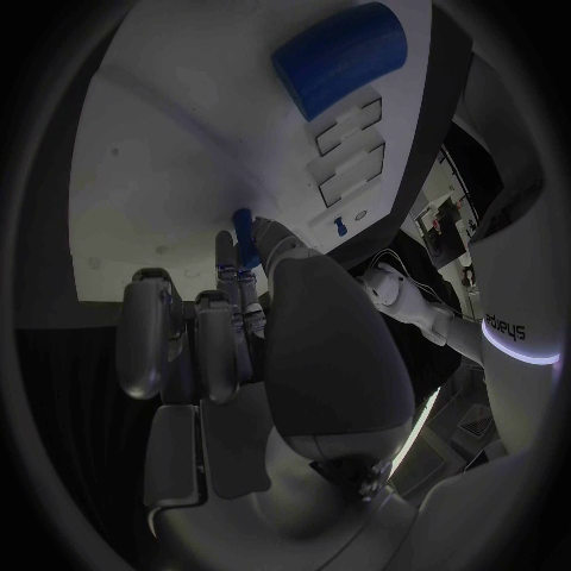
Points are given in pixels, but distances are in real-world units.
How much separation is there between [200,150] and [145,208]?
0.153 feet

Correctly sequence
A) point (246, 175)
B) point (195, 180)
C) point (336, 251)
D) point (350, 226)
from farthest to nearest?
1. point (336, 251)
2. point (350, 226)
3. point (246, 175)
4. point (195, 180)

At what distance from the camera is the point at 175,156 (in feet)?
0.213

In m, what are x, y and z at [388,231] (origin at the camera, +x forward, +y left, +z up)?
(0.419, -0.329, 0.132)

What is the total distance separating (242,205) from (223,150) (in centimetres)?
3.9

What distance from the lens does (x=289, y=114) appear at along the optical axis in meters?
0.078

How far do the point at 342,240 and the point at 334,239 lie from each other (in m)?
0.038

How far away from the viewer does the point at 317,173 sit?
0.381ft

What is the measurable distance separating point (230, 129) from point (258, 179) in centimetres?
4.4

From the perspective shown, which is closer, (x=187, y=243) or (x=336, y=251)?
(x=187, y=243)

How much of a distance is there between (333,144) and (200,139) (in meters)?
0.089

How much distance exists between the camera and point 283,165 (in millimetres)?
114

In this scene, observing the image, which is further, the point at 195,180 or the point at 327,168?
the point at 327,168

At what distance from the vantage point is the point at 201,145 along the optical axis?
7.0 centimetres

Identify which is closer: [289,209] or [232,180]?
[232,180]

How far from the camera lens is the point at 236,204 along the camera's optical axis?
0.371ft

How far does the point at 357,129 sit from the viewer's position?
0.089 m

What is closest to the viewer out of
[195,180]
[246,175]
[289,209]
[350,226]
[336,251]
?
[195,180]

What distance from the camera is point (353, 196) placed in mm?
179

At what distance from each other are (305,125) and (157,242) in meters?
0.129

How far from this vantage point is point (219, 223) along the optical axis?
0.396 feet

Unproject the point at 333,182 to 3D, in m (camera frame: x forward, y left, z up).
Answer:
(0.124, -0.045, 0.071)

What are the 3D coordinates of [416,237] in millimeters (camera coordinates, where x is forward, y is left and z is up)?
(1129, -1232, 347)
